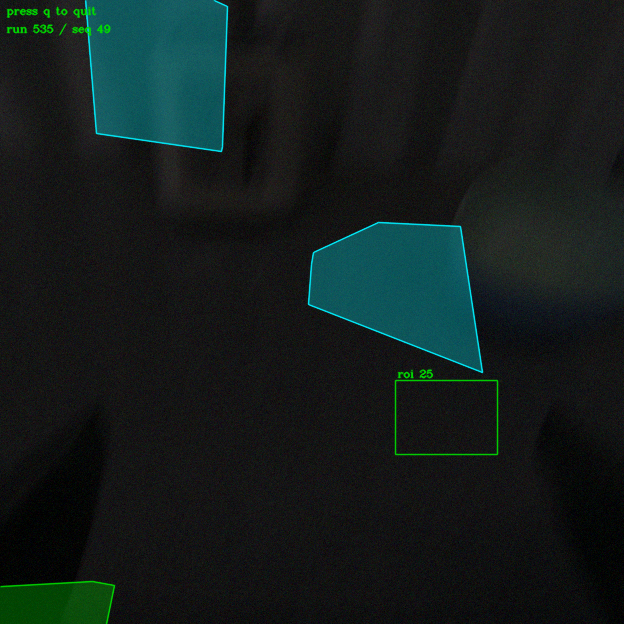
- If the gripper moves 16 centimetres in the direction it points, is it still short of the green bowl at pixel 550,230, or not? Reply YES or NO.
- YES
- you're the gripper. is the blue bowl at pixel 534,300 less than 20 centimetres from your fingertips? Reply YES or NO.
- NO
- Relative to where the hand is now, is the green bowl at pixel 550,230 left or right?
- Right, that's it.
